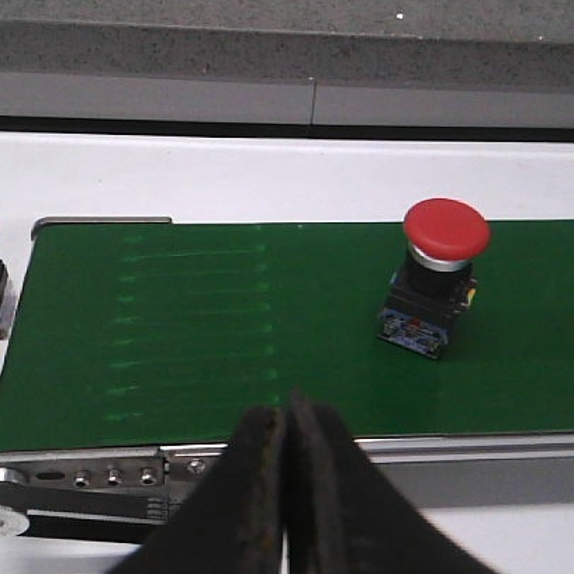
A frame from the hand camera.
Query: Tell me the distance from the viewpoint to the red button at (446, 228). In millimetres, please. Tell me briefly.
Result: The z-distance from the camera to the red button at (446, 228) is 307 mm.
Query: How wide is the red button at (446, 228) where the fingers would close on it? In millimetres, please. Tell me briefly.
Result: For the red button at (446, 228), the width is 37 mm.
